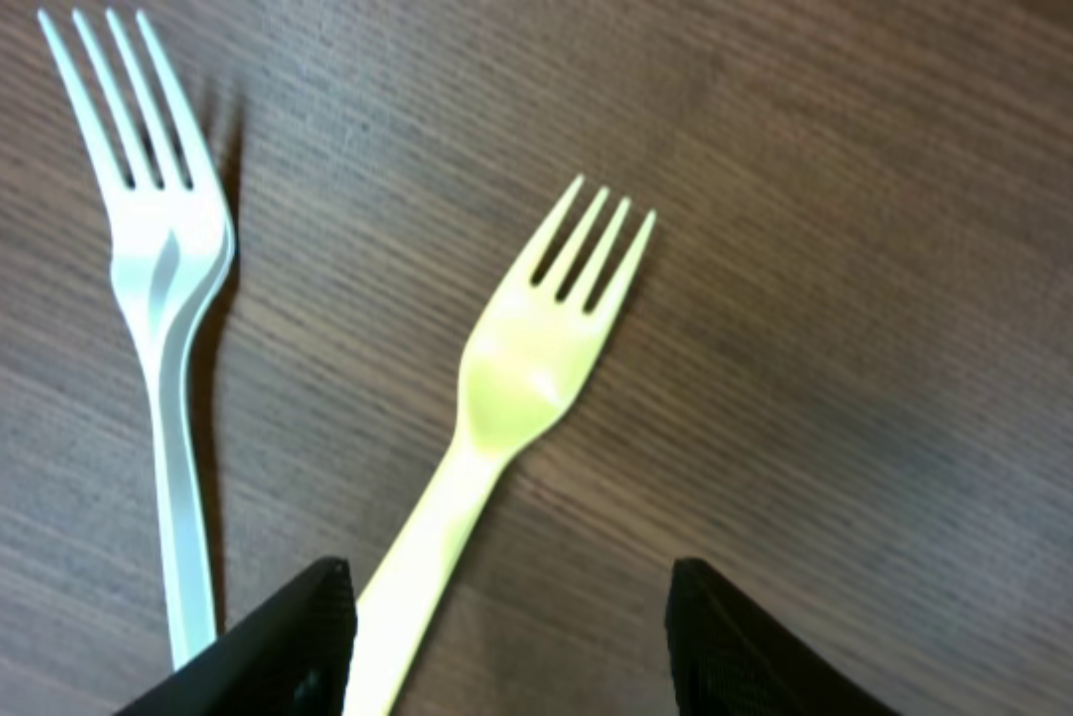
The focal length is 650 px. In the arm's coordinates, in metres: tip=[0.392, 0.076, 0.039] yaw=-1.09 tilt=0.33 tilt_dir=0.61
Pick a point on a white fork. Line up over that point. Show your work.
White fork: at (169, 215)
Where the gripper would land: (522, 480)
Error right in the image: about -0.075 m
Error up in the image: about 0.057 m
Image right, in the arm's axes = (cos(yaw), sin(yaw)) = (cos(-1.09), sin(-1.09)) = (0.462, -0.887)
Image up, in the arm's axes = (-sin(yaw), cos(yaw)) = (0.887, 0.462)
Move = error right * image right + error up * image up = -0.075 * (0.462, -0.887) + 0.057 * (0.887, 0.462) = (0.016, 0.093) m
New position = tip + move = (0.392, 0.076) + (0.016, 0.093) = (0.408, 0.169) m
Distance to move = sqrt(0.016^2 + 0.093^2) = 0.094 m
Already lined up (within 0.02 m)? 0.094 >= 0.02, so no
